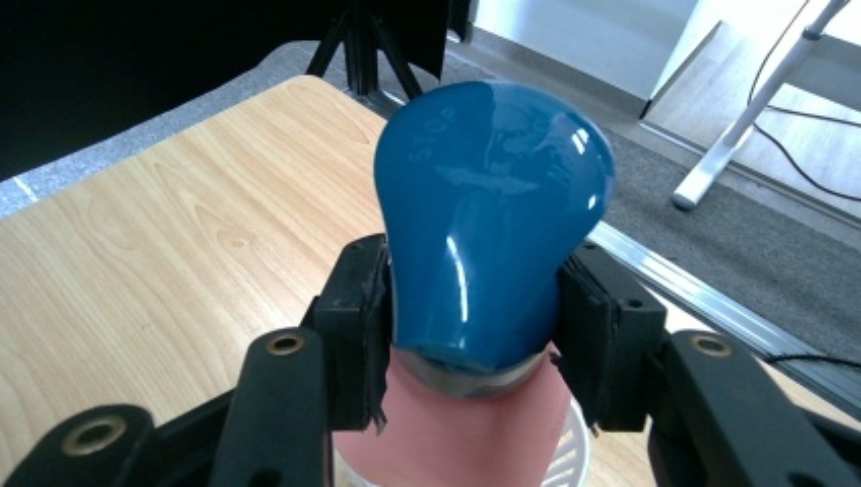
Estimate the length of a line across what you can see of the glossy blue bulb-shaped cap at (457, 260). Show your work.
Actual span ≈ 5.4 cm
Endpoints: (419, 356), (527, 87)
Span in the image = √((527 − 419)² + (356 − 87)²) = 290 px
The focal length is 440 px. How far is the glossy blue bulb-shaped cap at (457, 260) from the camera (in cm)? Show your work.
Distance from the camera = focal length × actual span ÷ span in the image = 440 × 5.4 ÷ 290 = 8.2 cm
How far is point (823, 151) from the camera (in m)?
1.446
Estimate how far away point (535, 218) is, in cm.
7.4
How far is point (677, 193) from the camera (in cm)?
124.5
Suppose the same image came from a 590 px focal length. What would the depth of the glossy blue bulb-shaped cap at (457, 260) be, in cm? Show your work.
Distance from the camera = focal length × actual span ÷ span in the image = 590 × 5.4 ÷ 290 = 11.0 cm
